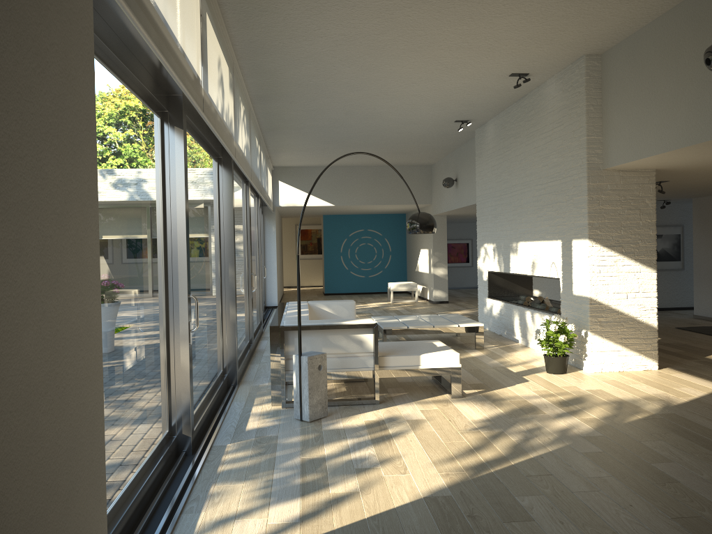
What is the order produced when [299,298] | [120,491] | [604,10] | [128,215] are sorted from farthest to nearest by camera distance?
[604,10] → [299,298] → [128,215] → [120,491]

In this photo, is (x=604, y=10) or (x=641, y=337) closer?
(x=604, y=10)

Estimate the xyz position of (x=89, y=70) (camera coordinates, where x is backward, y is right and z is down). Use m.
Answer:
(-1.82, -0.79, -0.58)

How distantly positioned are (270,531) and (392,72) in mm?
4846

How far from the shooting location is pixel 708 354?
22.3ft

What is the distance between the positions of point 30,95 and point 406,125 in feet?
26.2

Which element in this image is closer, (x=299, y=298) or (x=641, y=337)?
(x=299, y=298)

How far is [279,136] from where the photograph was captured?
9741mm

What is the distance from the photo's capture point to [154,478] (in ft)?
10.7

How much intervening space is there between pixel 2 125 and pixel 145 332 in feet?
7.04

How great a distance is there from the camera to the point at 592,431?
4.09 meters

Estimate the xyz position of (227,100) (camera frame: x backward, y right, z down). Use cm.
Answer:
(-518, -108, -140)

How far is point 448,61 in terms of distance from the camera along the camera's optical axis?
6.01 metres

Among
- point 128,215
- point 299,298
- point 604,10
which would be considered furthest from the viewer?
point 604,10

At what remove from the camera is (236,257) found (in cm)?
623

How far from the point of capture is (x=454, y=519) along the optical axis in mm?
2826

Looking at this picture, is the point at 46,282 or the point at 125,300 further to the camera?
the point at 125,300

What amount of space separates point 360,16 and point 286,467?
3368 millimetres

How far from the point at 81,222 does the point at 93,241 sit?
0.10 m

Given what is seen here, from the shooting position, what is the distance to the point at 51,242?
151cm

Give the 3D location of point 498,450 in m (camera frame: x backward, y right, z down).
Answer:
(-3.75, 0.86, 1.11)

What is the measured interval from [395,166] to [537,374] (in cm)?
825

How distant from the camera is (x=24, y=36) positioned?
4.55 ft
